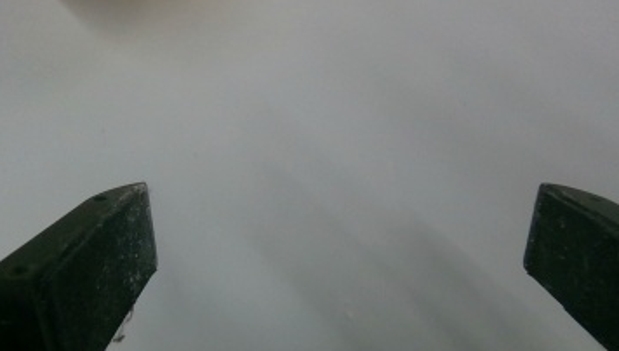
- farther from camera (the spot at pixel (454, 348) vs the spot at pixel (16, 155)): the spot at pixel (16, 155)
- nearer to lens (the spot at pixel (371, 181) / the spot at pixel (54, 84)): the spot at pixel (371, 181)
- the spot at pixel (129, 174) depth from viewpoint: 5.8 in
- the spot at pixel (366, 179) observed depth: 5.4 in
- measured depth of the spot at pixel (543, 40): 5.9 in
